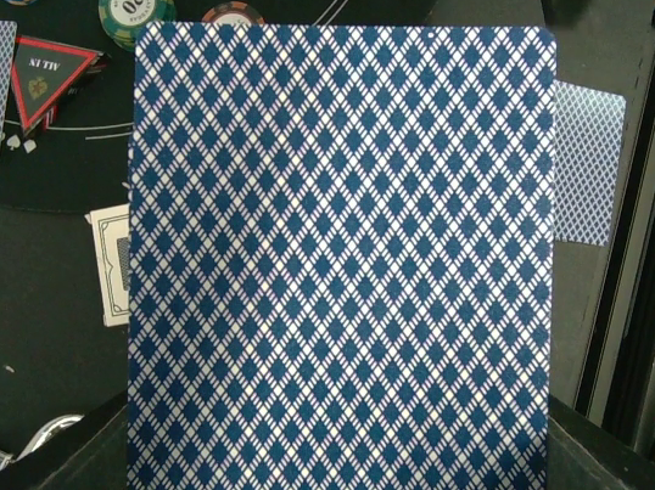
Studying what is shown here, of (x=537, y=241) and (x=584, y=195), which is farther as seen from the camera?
(x=584, y=195)

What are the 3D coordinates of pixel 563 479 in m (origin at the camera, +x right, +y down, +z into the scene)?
(0.033, 0.033, 0.066)

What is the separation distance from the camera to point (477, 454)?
69 millimetres

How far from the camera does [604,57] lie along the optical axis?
264 millimetres

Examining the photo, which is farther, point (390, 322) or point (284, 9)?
point (284, 9)

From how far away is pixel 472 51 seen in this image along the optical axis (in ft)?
0.22

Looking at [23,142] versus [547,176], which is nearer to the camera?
[547,176]

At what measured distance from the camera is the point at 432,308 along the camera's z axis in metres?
0.07

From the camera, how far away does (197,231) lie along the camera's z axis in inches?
2.70

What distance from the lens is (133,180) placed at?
6.8 cm

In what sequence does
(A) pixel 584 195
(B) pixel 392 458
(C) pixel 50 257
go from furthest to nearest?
(C) pixel 50 257, (A) pixel 584 195, (B) pixel 392 458

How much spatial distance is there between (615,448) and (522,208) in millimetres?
35

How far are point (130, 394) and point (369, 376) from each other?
3.4cm

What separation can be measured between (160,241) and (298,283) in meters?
0.02

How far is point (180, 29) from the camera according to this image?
6.7 centimetres

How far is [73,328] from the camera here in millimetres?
279

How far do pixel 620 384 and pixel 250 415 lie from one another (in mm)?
272

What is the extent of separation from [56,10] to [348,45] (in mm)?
303

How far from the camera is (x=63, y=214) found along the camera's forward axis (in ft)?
0.93

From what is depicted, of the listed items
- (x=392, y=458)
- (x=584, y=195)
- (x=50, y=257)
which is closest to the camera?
(x=392, y=458)

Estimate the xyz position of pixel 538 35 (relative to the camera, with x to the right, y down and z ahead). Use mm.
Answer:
(31, -30, 67)

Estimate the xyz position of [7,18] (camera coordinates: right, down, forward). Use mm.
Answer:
(-199, -141, 293)
